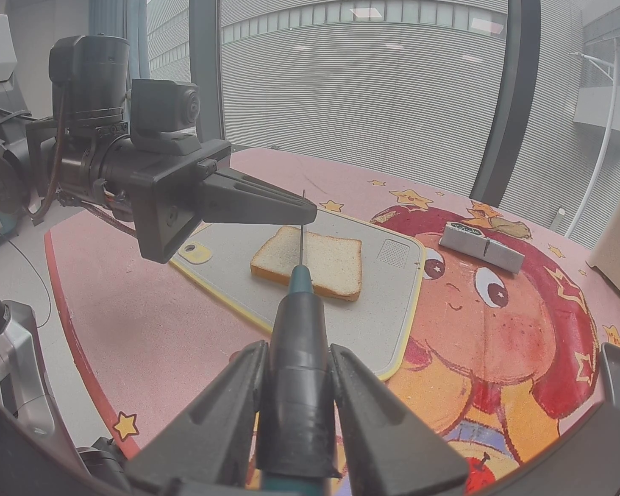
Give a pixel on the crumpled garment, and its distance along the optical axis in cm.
I'd need a view that shows the crumpled garment, and this one doesn't.
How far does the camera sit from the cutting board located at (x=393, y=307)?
18.7 cm
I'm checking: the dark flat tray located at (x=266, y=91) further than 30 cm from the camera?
I can't see the dark flat tray here.
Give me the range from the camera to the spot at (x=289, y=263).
20.9 cm
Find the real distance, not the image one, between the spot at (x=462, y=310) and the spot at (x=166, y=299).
27.9 cm
